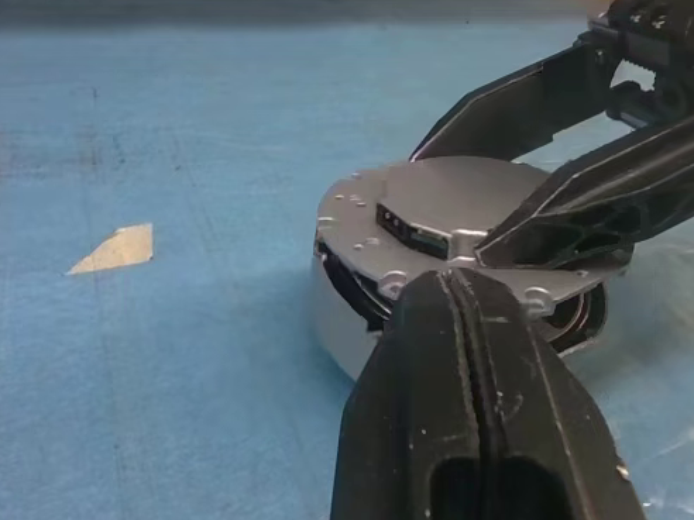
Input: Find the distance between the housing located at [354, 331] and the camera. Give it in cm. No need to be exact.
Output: It's roughly 15 centimeters from the lens.
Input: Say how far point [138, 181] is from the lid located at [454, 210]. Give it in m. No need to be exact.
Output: About 0.18 meters.
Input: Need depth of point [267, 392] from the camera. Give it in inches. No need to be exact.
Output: About 7 inches from the camera.
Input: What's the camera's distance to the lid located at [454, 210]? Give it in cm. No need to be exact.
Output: Roughly 15 centimeters from the viewpoint.
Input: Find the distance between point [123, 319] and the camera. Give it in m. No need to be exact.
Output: 0.20 meters, roughly.
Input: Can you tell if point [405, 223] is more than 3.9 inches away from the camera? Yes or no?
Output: Yes.
